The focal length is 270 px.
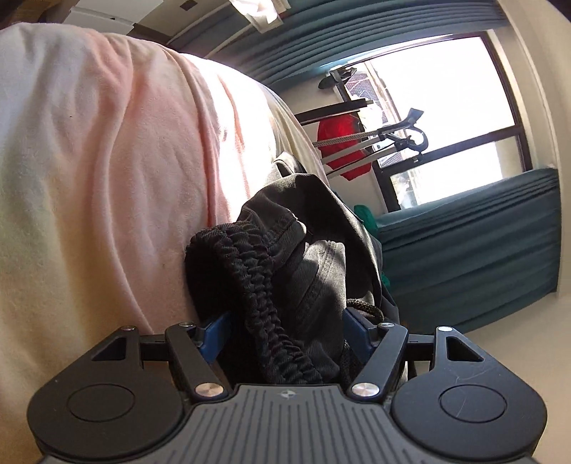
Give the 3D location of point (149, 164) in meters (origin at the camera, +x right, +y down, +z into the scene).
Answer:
(-0.090, -0.054, 0.150)

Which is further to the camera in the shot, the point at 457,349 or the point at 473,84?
the point at 473,84

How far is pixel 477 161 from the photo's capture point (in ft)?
5.151

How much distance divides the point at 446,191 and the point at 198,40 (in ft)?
6.806

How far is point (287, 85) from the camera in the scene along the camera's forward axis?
4.843 ft

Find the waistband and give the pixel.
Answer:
(257,285)

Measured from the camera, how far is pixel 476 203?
150.1 centimetres

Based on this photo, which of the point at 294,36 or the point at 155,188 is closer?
the point at 155,188

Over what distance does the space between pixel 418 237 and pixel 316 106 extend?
3.686 feet

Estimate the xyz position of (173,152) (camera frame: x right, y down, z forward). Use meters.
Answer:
(-0.084, -0.070, 0.173)

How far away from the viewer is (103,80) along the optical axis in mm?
124

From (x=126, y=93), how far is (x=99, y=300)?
14.6 cm

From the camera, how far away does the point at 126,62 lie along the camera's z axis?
0.483 feet

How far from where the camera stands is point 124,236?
0.412 ft

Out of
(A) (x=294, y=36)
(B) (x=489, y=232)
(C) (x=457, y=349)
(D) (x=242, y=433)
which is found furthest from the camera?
(B) (x=489, y=232)

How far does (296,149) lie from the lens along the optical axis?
20.19 inches

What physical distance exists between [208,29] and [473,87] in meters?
1.962

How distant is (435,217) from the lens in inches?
63.37
